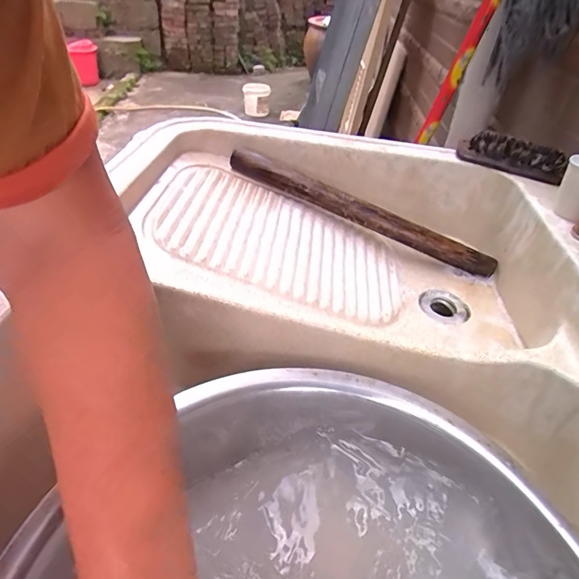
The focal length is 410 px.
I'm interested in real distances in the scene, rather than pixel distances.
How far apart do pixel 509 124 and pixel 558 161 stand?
316 mm

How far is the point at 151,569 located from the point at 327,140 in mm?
579

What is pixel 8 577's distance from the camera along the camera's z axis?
0.819 ft

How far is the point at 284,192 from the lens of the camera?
60.8 cm

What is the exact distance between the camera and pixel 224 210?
0.539 m

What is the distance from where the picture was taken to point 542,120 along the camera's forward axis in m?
0.723

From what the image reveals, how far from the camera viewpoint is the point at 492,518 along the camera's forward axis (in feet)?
1.120

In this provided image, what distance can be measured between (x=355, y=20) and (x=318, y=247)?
761 millimetres

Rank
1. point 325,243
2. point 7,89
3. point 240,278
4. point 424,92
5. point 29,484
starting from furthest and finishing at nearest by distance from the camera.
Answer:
point 424,92 > point 325,243 > point 240,278 > point 29,484 > point 7,89

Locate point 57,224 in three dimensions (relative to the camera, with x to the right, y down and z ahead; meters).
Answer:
(-0.120, -0.033, 0.213)

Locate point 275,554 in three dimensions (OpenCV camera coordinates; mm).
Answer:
(-11, 210, 326)

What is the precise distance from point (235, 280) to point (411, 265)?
0.277 meters

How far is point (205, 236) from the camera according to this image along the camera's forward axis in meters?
0.478

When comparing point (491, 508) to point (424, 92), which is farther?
point (424, 92)

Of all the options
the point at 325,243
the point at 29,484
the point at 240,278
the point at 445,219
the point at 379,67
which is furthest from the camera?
the point at 379,67

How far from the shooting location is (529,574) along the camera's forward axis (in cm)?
32.6

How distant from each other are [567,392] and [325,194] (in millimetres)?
375

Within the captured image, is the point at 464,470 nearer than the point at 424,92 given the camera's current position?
Yes

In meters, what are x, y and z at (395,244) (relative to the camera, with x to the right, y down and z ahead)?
(0.159, -0.067, 0.618)

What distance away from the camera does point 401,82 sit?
1822mm

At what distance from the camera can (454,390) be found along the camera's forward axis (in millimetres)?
431

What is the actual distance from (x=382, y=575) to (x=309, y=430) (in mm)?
132

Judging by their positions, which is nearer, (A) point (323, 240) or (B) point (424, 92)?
(A) point (323, 240)
